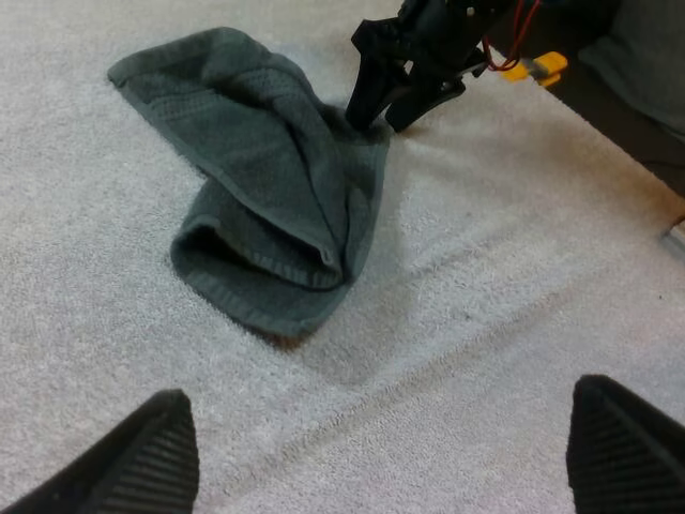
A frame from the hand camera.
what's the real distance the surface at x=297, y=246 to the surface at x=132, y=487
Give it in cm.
About 37.9 cm.
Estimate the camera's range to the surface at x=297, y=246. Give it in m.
About 0.455 m.
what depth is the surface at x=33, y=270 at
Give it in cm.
About 40.0 cm.
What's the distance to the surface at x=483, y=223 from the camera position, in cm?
About 54.1 cm.
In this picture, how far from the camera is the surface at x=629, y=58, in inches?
About 47.6 in.
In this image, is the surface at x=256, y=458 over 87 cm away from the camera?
No.
